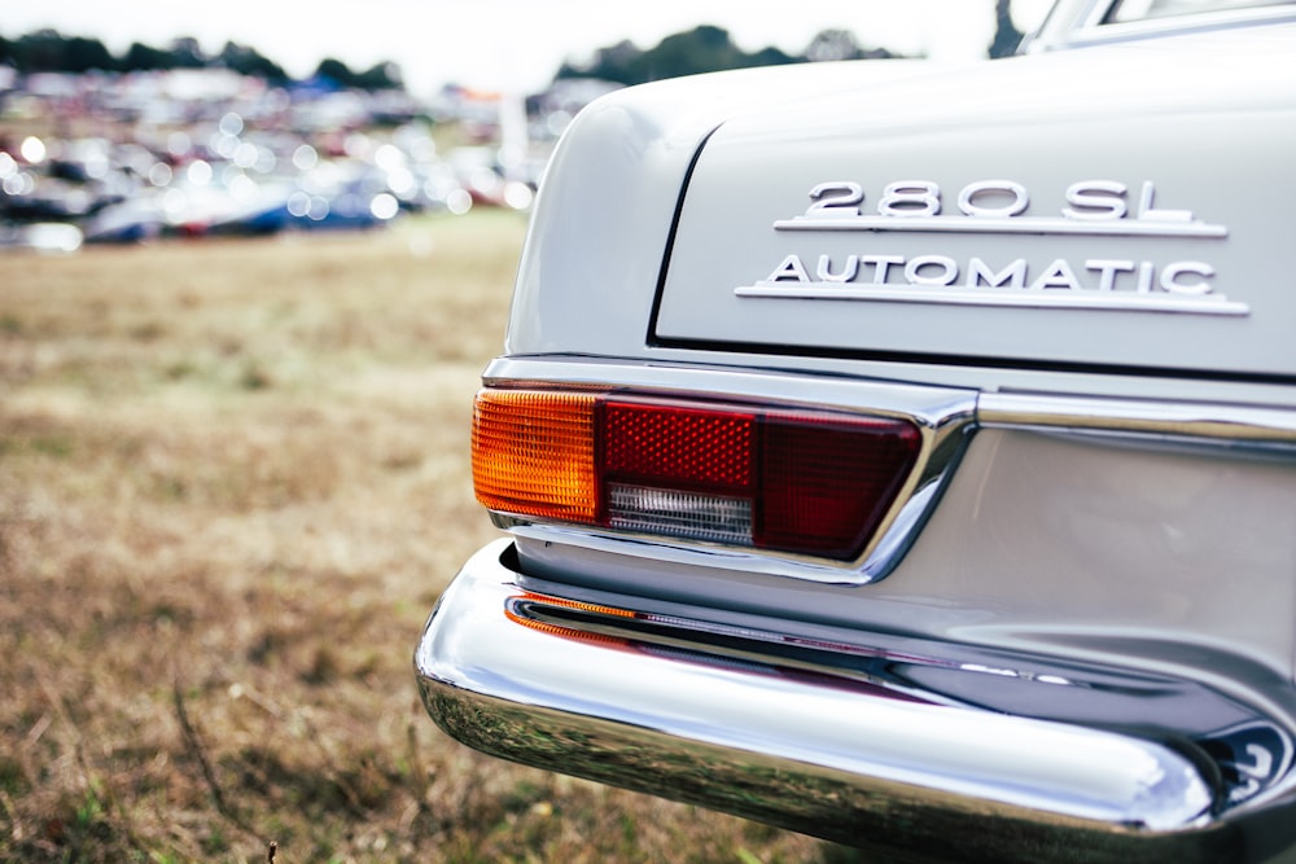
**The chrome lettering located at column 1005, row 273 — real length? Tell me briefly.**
Roughly 0.200 metres.

